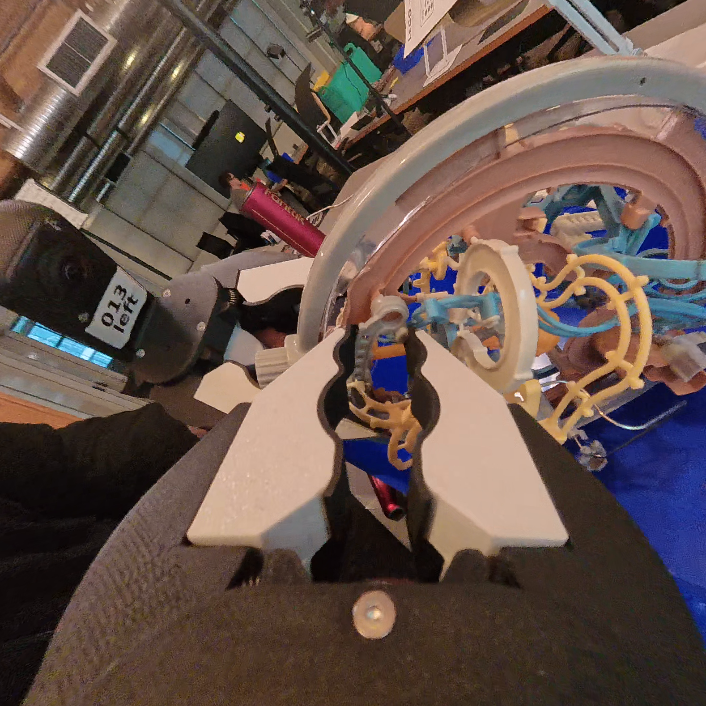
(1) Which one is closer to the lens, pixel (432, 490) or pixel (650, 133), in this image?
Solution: pixel (432, 490)
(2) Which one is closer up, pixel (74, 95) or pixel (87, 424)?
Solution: pixel (87, 424)
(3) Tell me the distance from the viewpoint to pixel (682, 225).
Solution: 13 cm
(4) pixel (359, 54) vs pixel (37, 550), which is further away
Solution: pixel (359, 54)
